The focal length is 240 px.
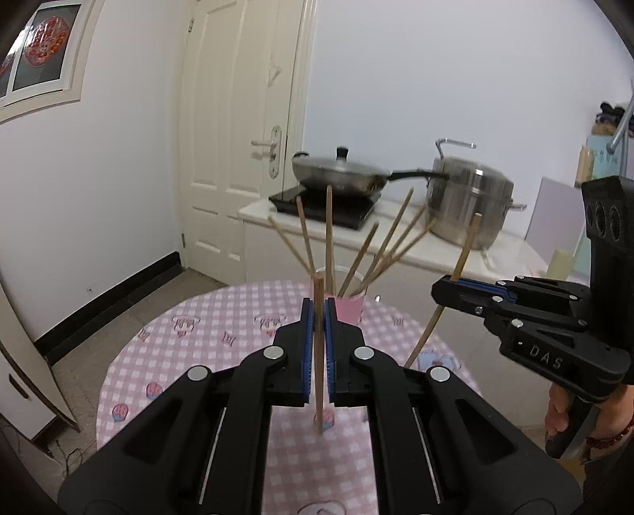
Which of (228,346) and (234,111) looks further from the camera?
(234,111)

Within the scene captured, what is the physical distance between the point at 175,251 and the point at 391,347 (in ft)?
5.81

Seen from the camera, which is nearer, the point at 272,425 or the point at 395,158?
the point at 272,425

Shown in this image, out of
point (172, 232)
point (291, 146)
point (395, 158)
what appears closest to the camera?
point (395, 158)

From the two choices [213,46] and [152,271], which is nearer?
[213,46]

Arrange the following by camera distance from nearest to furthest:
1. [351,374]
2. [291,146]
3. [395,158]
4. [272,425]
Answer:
[351,374] < [272,425] < [395,158] < [291,146]

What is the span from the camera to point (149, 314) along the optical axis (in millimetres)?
1183

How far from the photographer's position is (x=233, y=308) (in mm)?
417

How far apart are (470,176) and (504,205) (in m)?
0.14

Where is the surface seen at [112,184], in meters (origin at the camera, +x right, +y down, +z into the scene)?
(-1.215, -0.352, 1.024)

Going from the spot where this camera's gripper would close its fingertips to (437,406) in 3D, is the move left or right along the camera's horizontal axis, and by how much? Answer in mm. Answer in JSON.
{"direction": "right", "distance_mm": 34}

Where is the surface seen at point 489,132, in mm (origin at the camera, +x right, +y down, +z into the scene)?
(670, -443, 717)

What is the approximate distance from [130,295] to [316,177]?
1.50 metres

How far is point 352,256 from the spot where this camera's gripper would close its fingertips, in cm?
47.0

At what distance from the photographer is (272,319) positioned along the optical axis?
0.41m

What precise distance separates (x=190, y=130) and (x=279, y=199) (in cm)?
104.8

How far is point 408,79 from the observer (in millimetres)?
760

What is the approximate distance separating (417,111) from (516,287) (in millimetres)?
905

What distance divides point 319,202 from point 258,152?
0.63 metres

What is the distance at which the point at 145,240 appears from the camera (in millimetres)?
1368

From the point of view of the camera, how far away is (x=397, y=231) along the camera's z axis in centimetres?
68.0

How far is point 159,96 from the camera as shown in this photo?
3.605 feet

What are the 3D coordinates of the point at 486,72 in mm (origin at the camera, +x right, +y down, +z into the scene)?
(666, -687, 617)

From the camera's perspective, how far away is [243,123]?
3.594 feet

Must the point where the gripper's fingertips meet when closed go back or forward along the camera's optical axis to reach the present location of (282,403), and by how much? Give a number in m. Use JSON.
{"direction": "back", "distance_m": 0.063}

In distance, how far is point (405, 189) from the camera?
3.140 ft

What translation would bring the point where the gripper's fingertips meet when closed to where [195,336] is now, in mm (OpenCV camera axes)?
(-199, 113, 209)
